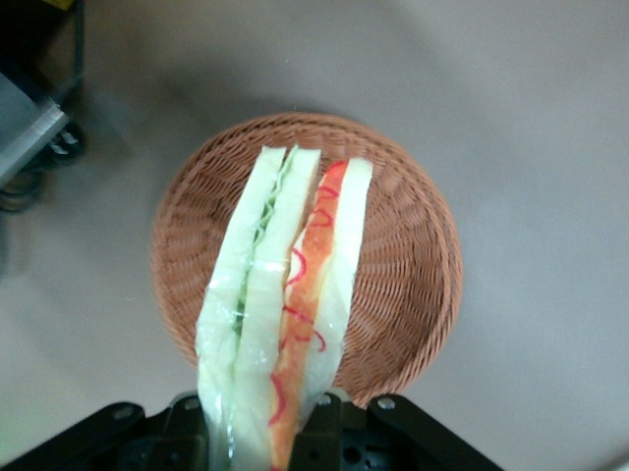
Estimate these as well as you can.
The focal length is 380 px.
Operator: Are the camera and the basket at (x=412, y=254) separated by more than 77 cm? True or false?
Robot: False
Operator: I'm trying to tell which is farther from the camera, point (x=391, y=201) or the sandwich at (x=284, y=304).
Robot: Point (x=391, y=201)
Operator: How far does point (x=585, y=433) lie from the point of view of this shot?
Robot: Roughly 41.1 cm
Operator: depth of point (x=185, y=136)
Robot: Roughly 39.7 cm
